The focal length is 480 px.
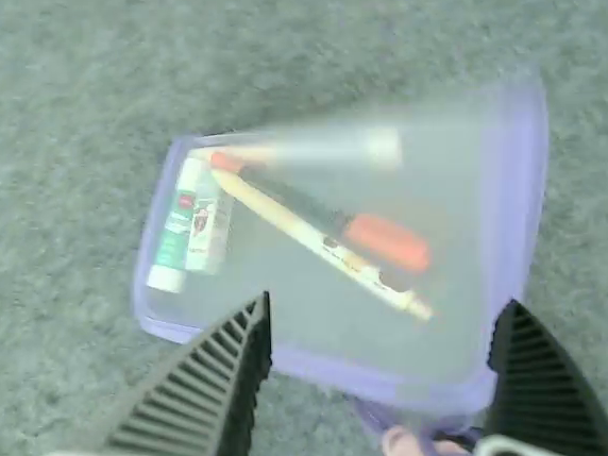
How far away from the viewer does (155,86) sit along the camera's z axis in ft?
0.888

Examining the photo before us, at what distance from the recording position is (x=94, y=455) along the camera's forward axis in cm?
7.4

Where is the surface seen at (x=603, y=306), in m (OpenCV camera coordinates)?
(0.185, 0.049, 0.302)

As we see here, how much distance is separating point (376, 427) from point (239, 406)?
210 millimetres

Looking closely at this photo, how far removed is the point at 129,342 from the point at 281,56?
182mm

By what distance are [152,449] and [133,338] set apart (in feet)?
0.660

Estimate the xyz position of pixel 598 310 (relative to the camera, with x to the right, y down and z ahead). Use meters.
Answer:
(0.182, 0.051, 0.302)

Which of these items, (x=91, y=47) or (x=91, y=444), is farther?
(x=91, y=47)

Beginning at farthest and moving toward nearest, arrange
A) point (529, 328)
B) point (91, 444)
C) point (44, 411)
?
point (44, 411), point (529, 328), point (91, 444)

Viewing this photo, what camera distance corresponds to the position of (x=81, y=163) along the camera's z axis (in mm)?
266

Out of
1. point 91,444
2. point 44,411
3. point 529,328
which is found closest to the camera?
point 91,444

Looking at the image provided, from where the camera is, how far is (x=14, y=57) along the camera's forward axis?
0.860ft

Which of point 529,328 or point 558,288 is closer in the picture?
point 529,328

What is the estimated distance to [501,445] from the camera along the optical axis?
7.4cm

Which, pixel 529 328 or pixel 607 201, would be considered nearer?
pixel 529 328

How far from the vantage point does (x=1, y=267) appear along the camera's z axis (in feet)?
0.866

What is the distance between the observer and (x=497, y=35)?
29.8cm

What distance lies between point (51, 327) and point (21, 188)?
0.077 metres

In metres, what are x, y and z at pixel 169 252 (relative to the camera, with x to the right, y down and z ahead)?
(-0.074, 0.013, 0.266)

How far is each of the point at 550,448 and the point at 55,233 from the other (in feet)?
0.851

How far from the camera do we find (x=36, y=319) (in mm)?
264

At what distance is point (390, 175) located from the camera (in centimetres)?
26.6

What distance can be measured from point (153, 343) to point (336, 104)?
171 millimetres
